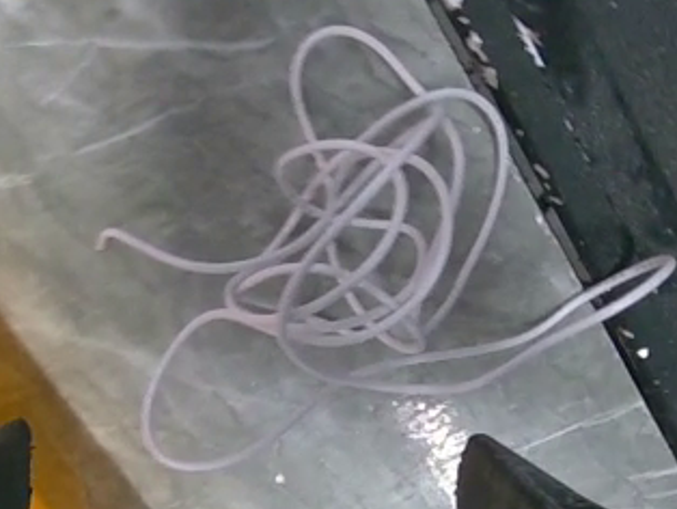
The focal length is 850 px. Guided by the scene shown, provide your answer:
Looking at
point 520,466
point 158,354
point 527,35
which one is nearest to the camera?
point 520,466

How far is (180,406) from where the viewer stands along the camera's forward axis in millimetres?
197

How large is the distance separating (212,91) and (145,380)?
6.9cm

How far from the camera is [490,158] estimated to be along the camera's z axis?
177mm

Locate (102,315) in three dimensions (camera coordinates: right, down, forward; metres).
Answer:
(-0.056, 0.014, 0.195)

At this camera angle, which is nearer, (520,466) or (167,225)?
(520,466)

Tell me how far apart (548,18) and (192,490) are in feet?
0.431

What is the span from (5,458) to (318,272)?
0.261ft

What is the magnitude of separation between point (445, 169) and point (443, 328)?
0.112 feet

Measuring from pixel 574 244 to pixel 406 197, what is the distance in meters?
0.036

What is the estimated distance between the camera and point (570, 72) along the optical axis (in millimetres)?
170

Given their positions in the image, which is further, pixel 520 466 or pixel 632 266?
pixel 632 266

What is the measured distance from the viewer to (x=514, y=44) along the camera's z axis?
17.1 centimetres

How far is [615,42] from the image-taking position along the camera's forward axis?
168 mm

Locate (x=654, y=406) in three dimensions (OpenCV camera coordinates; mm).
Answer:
(67, 33, 182)

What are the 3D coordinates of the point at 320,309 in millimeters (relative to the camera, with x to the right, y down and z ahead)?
(-4, 12, 188)

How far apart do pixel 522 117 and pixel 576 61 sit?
1.4 centimetres

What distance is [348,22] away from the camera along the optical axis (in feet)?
0.574

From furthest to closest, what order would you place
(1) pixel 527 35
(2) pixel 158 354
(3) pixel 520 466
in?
1. (2) pixel 158 354
2. (1) pixel 527 35
3. (3) pixel 520 466

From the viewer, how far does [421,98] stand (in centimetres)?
17.6

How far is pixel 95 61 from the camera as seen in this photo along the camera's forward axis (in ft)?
0.600

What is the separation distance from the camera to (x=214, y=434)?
0.649ft
